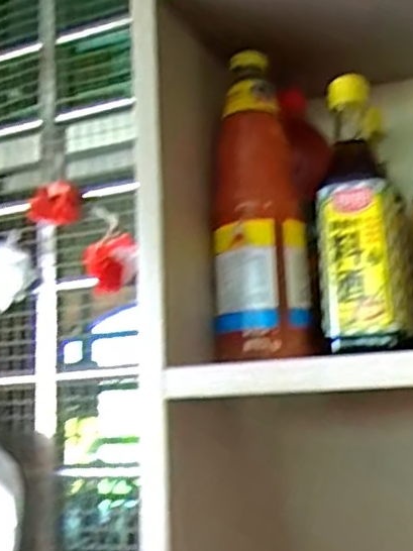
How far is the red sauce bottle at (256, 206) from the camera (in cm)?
52.7
